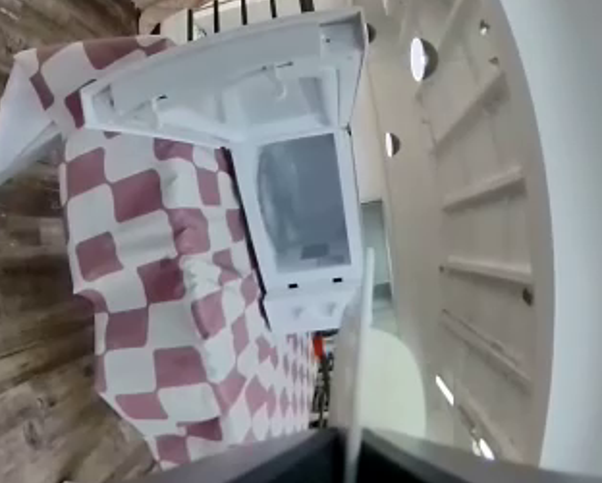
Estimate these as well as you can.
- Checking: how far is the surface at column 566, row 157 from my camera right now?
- about 1.21 m
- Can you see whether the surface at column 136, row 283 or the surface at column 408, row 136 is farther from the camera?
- the surface at column 408, row 136
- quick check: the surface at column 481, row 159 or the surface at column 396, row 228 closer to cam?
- the surface at column 481, row 159
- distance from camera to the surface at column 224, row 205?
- about 0.55 m
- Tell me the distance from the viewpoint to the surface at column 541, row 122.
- about 1.23 m
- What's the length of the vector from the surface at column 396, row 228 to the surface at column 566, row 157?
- about 4.26 m
